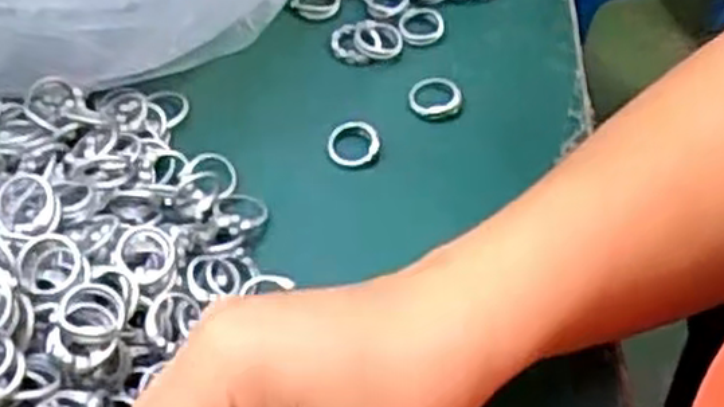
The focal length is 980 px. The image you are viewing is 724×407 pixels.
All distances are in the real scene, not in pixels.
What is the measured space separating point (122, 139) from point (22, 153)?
0.126ft

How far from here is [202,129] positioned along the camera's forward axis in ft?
1.339

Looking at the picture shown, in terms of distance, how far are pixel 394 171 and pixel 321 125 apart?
0.037 m

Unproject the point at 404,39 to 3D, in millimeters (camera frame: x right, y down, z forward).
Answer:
(19, -75, 442)

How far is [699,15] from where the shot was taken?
1.438 meters

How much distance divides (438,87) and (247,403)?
0.207 meters

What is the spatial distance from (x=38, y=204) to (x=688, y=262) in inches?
8.88

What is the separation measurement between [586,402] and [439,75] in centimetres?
16.1

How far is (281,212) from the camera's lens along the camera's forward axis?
38.8 centimetres

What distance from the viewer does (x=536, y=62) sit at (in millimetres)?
445

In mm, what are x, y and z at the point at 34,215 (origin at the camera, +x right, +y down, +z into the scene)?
(-118, 4, 355)

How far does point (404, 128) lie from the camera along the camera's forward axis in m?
0.416

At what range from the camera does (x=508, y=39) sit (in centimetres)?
45.3

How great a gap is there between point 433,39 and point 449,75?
0.021m

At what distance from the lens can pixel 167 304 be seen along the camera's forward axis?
342 mm

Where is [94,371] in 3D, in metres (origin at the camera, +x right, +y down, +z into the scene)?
(-0.084, 0.052, 0.312)

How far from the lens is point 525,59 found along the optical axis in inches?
17.59

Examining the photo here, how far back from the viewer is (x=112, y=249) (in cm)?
33.8
